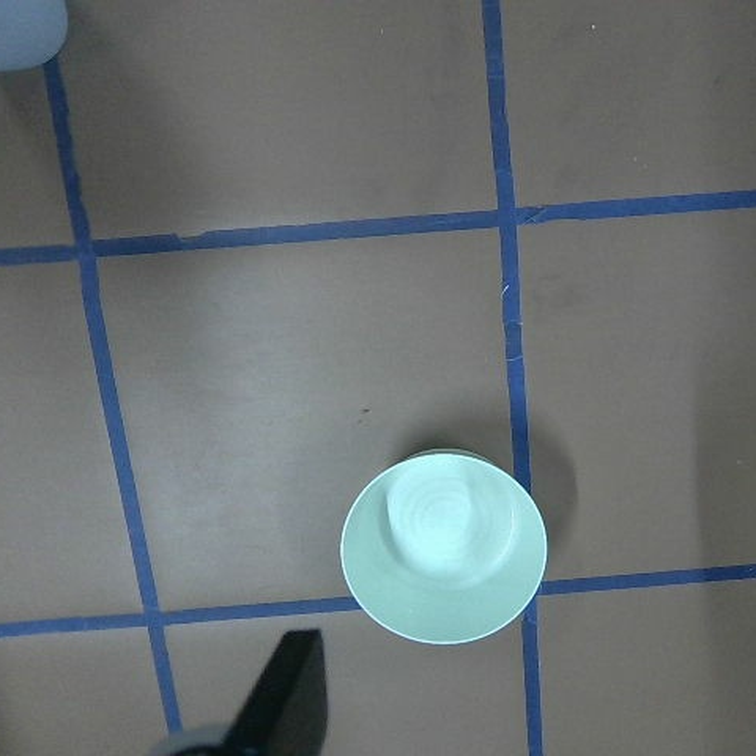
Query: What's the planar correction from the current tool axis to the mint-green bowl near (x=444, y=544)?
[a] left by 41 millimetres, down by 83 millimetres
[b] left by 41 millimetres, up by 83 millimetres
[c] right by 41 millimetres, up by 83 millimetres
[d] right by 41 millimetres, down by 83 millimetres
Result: a
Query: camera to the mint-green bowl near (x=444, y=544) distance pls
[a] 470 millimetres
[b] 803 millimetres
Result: a
